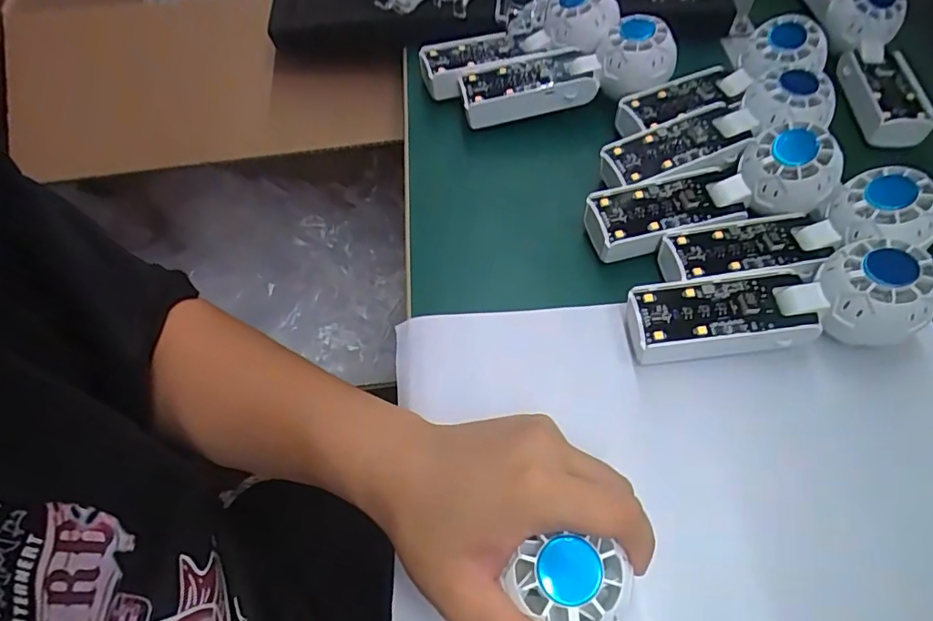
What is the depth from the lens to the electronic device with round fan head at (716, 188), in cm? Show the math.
Opposite edges: (584, 229), (842, 155)
Actual span parallel to the image plane ≈ 18.4 cm
Span in pixels = √((842 - 584)² + (229 - 155)²) = 268 px
Focal length ≈ 540 px
Depth = focal length · actual span / span in pixels = 540 · 18.4 / 268 = 37.1 cm
